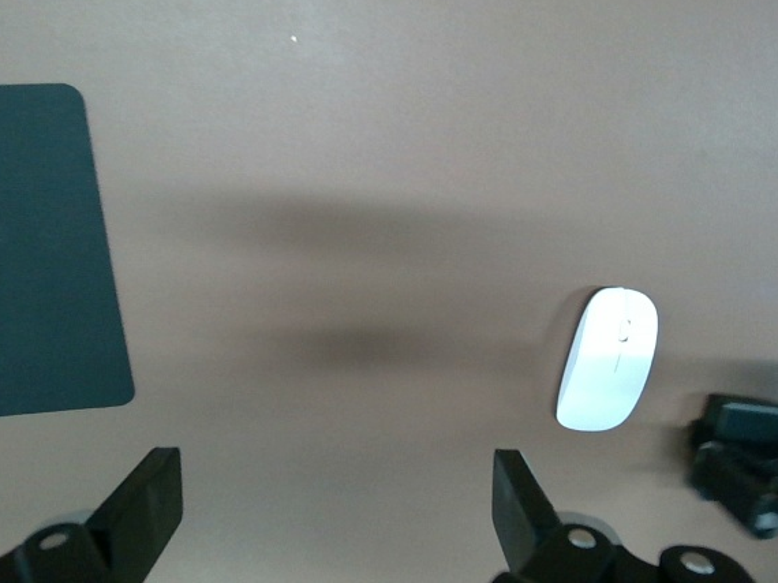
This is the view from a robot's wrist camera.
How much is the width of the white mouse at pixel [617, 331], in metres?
about 0.06 metres
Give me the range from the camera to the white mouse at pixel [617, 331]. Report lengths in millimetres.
about 362 millimetres
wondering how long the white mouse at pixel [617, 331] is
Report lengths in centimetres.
about 11 centimetres
